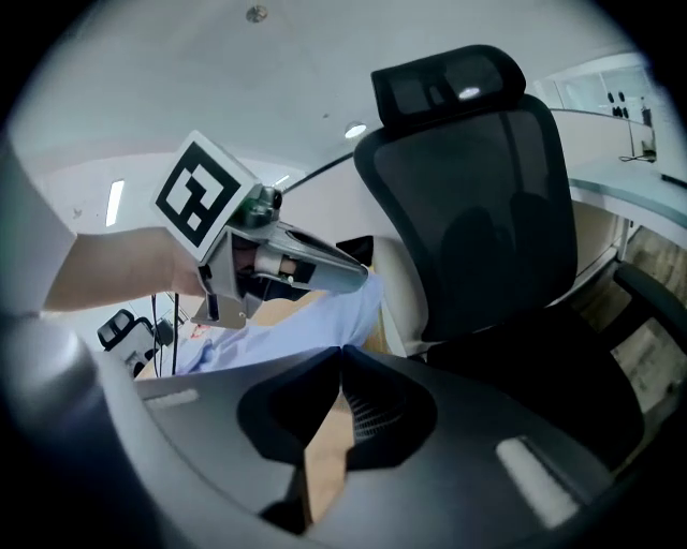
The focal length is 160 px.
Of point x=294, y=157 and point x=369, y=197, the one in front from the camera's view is point x=369, y=197.
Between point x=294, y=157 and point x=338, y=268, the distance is 425.0 cm.
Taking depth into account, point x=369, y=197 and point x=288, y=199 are 24.2 cm apart.
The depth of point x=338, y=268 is 13.7 cm.
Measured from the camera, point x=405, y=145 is 28.3 cm away.
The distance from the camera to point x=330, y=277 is 13.6 cm.
